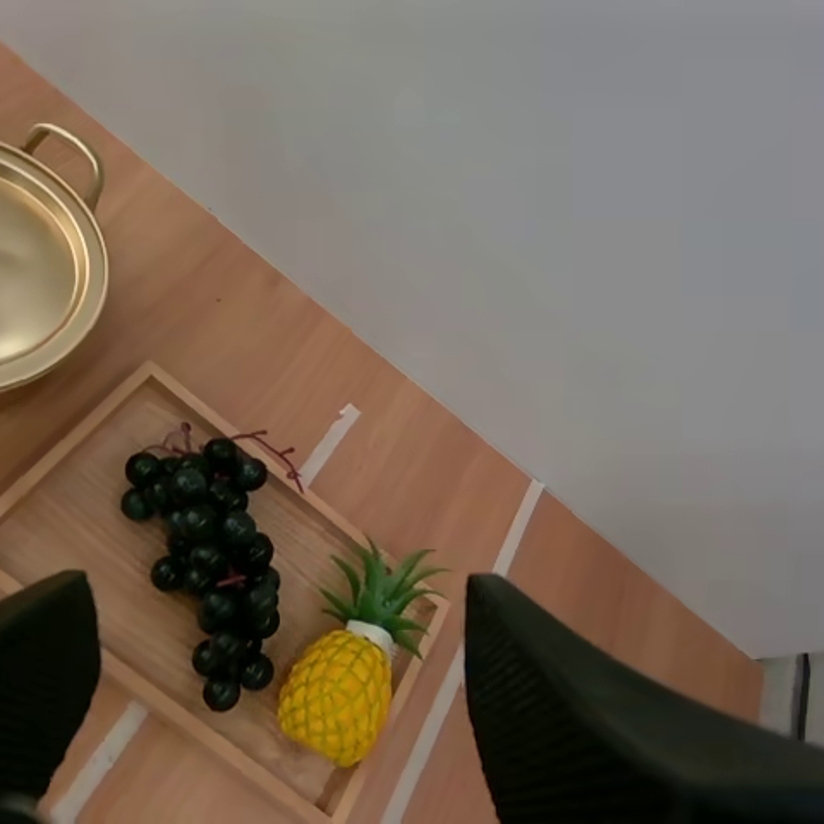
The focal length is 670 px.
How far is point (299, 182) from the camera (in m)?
0.465
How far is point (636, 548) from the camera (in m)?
0.556
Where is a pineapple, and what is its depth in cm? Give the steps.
Pixel: (335, 696)
Opposite edges: (319, 751), (389, 570)
Size in the image = sqrt((389 - 319)^2 + (751 - 570)^2) = 194 px
True size ≈ 10.8 cm
Depth = focal length * true size / size in the image = 670 * 10.8 / 194 = 37.3 cm
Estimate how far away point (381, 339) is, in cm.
53.3
